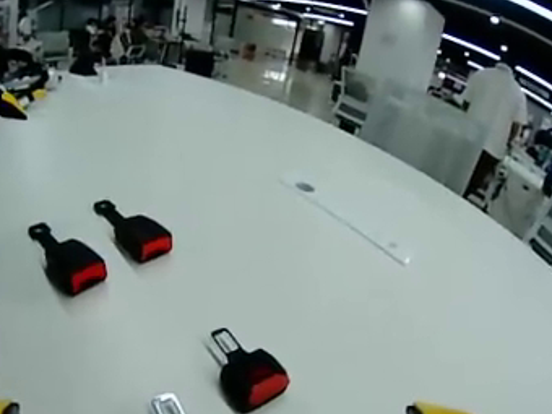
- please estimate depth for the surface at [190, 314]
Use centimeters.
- 34.0 centimeters from the camera.
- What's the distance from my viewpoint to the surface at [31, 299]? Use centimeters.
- About 28.7 centimeters from the camera.
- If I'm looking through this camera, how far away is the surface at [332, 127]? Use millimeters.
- About 1293 millimeters from the camera.
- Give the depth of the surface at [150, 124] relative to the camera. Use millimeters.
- Approximately 859 millimeters.
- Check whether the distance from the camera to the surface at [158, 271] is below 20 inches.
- Yes
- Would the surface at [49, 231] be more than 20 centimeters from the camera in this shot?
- Yes
